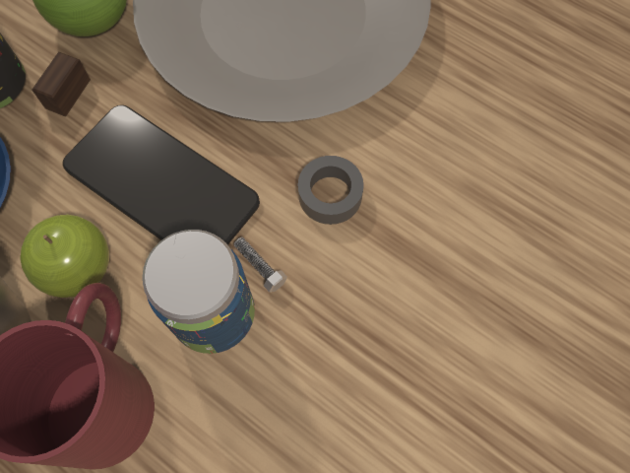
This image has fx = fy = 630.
What depth would a depth sensor at the camera report for the spot at pixel (30, 384)?
a. 0.847 meters b. 1.763 meters c. 0.407 meters d. 0.195 meters
c.
Along the viewing direction, how far away is the bolt located at (261, 266)?
a. 0.472 meters b. 0.925 meters
a.
The block located at (61, 84) vs the jar located at (199, 291), which is nearer the lens?
a. the jar b. the block
a.
So how far away from us is the spot at pixel (200, 168) in this picture?
a. 0.506 meters b. 0.231 meters
a.
please estimate depth for the phone located at (158, 178)
a. 0.503 meters b. 0.325 meters
a.
Is the spot at pixel (178, 184) or the spot at pixel (43, 431) the nearer one?
a. the spot at pixel (178, 184) b. the spot at pixel (43, 431)
b.
Depth of the spot at pixel (605, 376) from the viewer?
a. 0.992 meters b. 0.451 meters
b.
Using depth, how far is the bolt located at (261, 266) from the spot at pixel (30, 384)?
a. 0.662 meters b. 0.089 meters c. 0.339 meters d. 0.173 meters
d.
